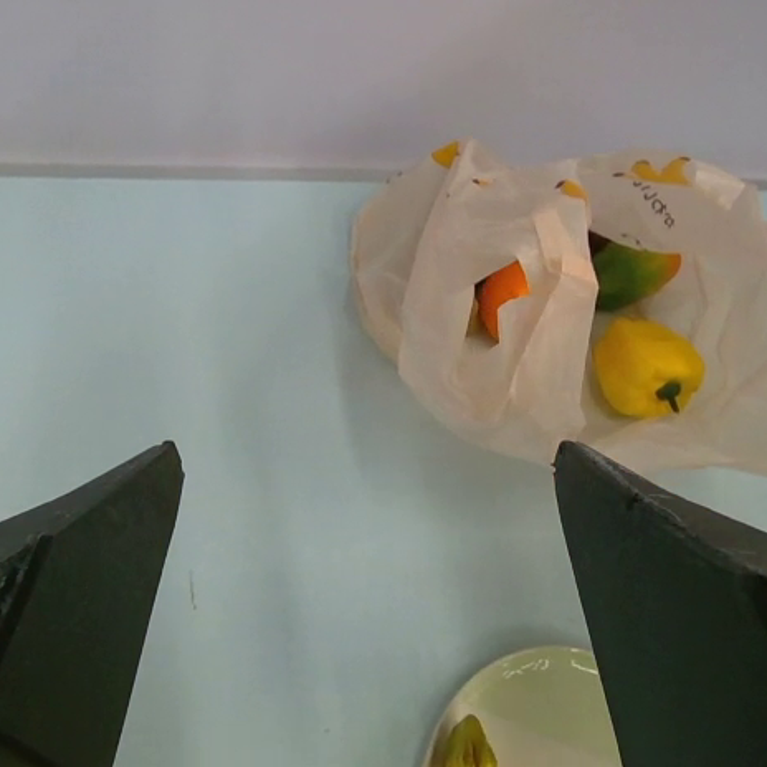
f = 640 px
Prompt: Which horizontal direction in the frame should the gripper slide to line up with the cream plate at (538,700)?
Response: right

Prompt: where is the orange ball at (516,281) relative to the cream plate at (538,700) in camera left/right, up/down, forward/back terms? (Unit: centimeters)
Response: 4.4 left, 26.0 up, 12.4 back

